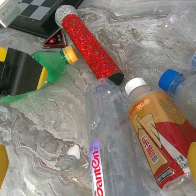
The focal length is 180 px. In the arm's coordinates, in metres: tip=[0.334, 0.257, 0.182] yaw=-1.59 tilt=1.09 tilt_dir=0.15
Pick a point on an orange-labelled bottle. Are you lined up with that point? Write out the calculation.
Orange-labelled bottle: pixel (161, 135)
Where the gripper would land if lowered straight down: (136, 183)
Error right in the picture ~ 0.034 m
Error up in the picture ~ 0.039 m
Picture right, in the arm's axes = (cos(yaw), sin(yaw)) = (cos(-1.59), sin(-1.59)) = (-0.019, -1.000)
Picture up, in the arm's axes = (-sin(yaw), cos(yaw)) = (1.000, -0.019)
Move = error right * picture right + error up * picture up = 0.034 * (-0.019, -1.000) + 0.039 * (1.000, -0.019) = (0.038, -0.035) m
Target = tip + move = (0.334, 0.257) + (0.038, -0.035) = (0.372, 0.222) m
Length of the move = sqrt(0.038**2 + (-0.035)**2) = 0.052 m
Lined up (within 0.02 m)? 0.052 >= 0.02, so no
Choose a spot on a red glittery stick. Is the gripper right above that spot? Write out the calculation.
Red glittery stick: pixel (88, 46)
Where the gripper would land if lowered straight down: (136, 183)
Error right in the picture ~ -0.050 m
Error up in the picture ~ 0.211 m
Picture right, in the arm's axes = (cos(yaw), sin(yaw)) = (cos(-1.59), sin(-1.59)) = (-0.019, -1.000)
Picture up, in the arm's axes = (-sin(yaw), cos(yaw)) = (1.000, -0.019)
Move = error right * picture right + error up * picture up = -0.050 * (-0.019, -1.000) + 0.211 * (1.000, -0.019) = (0.212, 0.046) m
Target = tip + move = (0.334, 0.257) + (0.212, 0.046) = (0.546, 0.303) m
Length of the move = sqrt(0.212**2 + 0.046**2) = 0.217 m
Lined up (within 0.02 m)? 0.217 >= 0.02, so no
